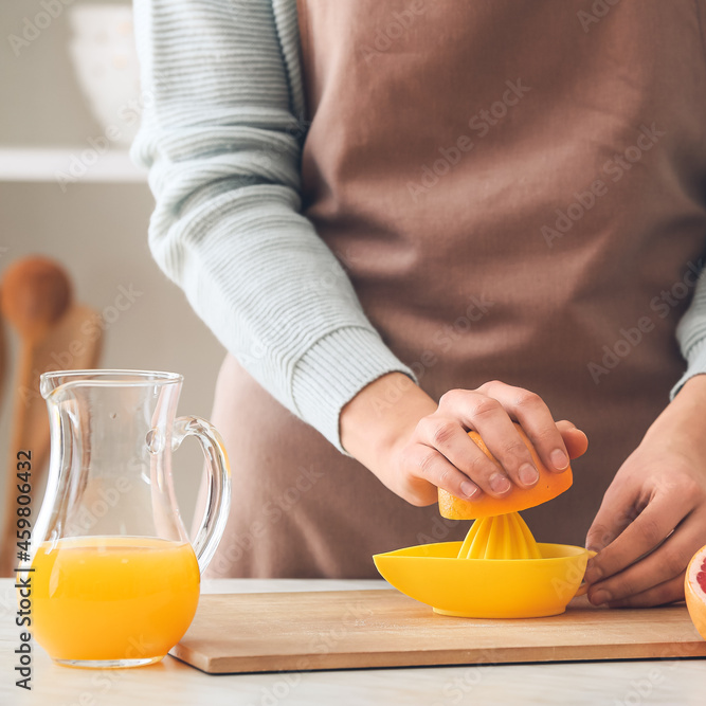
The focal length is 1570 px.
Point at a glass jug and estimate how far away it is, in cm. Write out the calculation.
Pixel: (119, 519)
Edge pixels: (110, 667), (127, 370)
Span in the image = sqrt((127 - 110)^2 + (667 - 370)^2) = 297 px
Physical span: about 17.3 cm
Distance = focal length * physical span / span in the image = 1570 * 17.3 / 297 = 91.5 cm
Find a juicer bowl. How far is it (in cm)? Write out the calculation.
Pixel: (487, 580)
Edge pixels: (379, 572), (580, 582)
Span in the image = sqrt((580 - 379)^2 + (582 - 572)^2) = 201 px
Physical span: about 13.4 cm
Distance = focal length * physical span / span in the image = 1570 * 13.4 / 201 = 104.7 cm
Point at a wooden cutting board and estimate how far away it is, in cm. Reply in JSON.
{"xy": [424, 636], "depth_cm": 97.9}
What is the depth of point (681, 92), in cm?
140.2
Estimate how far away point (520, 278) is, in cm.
135.8
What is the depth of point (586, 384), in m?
1.380
